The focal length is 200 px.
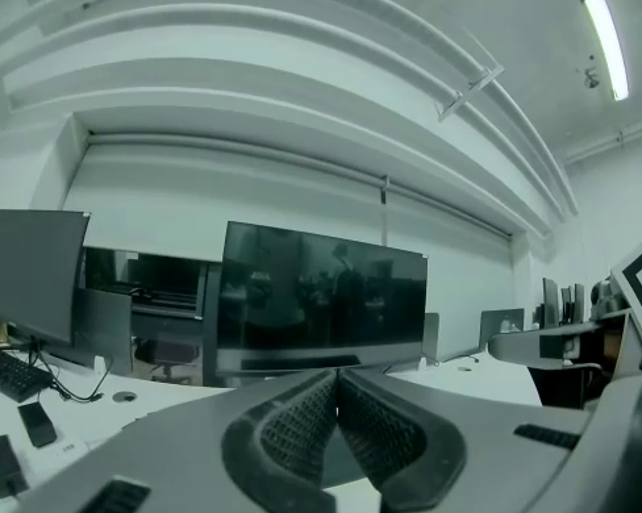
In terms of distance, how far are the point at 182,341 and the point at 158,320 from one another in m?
0.146

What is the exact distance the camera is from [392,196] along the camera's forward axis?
122.6cm

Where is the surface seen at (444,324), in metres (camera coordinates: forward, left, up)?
(1.191, -0.850, -0.463)

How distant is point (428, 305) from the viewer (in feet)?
3.828

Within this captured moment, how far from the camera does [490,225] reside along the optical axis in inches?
62.96

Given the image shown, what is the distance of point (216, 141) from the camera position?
34.61 inches

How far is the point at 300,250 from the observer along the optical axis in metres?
0.503

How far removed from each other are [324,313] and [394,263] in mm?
266

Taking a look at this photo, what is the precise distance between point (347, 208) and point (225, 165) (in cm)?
67.1

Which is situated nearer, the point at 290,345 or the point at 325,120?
the point at 290,345

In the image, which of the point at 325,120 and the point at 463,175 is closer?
the point at 325,120

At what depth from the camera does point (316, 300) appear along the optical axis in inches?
19.60

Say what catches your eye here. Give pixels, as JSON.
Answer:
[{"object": "ceiling light", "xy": [603, 42]}]

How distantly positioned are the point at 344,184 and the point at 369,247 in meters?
0.671

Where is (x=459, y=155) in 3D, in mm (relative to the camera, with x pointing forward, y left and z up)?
(1116, -924, 705)

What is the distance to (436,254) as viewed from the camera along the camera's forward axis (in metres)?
1.273

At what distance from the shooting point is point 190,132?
84.0 centimetres

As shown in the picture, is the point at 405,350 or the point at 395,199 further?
the point at 395,199
